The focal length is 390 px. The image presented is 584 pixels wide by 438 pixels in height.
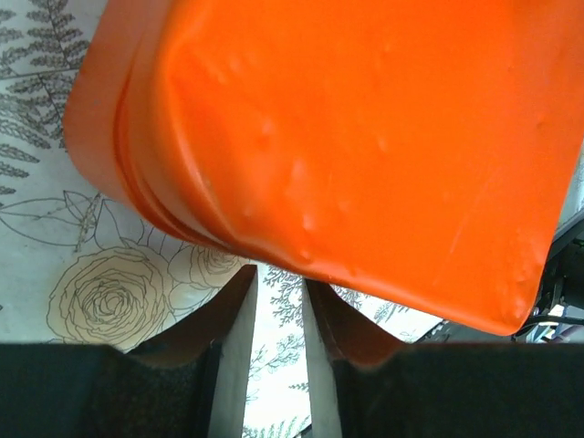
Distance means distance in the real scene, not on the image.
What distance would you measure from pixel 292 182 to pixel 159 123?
1.19 inches

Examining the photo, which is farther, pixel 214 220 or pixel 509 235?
pixel 509 235

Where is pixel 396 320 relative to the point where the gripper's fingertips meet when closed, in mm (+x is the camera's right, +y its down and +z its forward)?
(68, 42, 91)

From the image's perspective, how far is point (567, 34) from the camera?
0.16m

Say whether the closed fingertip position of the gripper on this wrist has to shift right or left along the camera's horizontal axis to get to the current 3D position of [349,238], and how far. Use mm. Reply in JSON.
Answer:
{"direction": "right", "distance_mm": 19}

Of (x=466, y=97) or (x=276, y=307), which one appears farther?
(x=276, y=307)

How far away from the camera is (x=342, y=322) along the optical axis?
0.299ft

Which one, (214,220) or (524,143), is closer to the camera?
(214,220)

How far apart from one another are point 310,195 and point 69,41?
80 mm

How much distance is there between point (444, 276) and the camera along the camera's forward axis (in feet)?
0.41

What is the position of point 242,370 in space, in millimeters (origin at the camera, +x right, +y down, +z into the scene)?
(-14, 43, 110)

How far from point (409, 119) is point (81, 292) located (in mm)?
111

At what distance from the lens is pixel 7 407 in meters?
0.03

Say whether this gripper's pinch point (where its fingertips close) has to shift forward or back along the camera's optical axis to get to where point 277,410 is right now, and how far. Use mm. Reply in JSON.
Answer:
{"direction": "forward", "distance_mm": 42}

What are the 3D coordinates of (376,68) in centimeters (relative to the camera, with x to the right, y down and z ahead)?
(2.1, -3.7, 9.6)

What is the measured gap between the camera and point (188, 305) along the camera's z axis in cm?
14.7

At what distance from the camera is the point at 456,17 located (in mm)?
114

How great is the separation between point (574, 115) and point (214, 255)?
0.17 metres

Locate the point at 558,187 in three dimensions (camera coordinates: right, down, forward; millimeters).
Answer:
(117, -14, 173)

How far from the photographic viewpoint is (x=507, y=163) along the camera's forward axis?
14.4cm

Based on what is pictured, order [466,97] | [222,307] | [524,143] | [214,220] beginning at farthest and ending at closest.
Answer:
[524,143] > [466,97] > [222,307] > [214,220]

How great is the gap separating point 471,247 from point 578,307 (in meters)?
0.33

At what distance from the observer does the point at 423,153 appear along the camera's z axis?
112 millimetres

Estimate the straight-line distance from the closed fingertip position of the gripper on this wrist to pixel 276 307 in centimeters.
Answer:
3.3

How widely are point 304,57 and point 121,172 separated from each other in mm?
46

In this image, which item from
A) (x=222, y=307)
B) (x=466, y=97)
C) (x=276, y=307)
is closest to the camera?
(x=222, y=307)

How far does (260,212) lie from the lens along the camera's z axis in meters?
0.08
